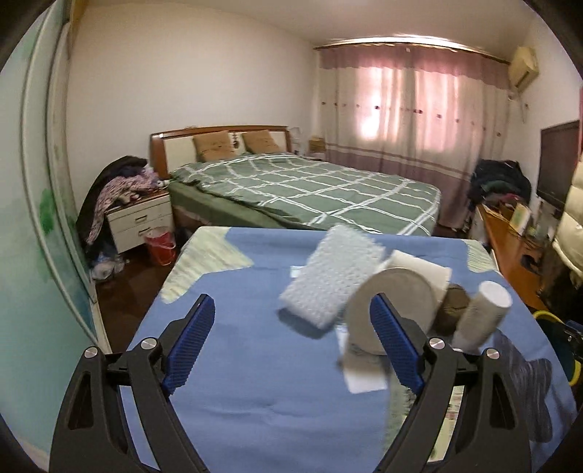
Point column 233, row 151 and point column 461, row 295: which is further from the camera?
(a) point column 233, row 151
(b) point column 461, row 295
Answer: (a) point column 233, row 151
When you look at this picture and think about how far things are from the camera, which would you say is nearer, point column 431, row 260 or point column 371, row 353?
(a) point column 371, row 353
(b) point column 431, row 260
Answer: (a) point column 371, row 353
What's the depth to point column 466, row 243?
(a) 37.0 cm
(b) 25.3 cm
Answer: (a) 37.0 cm
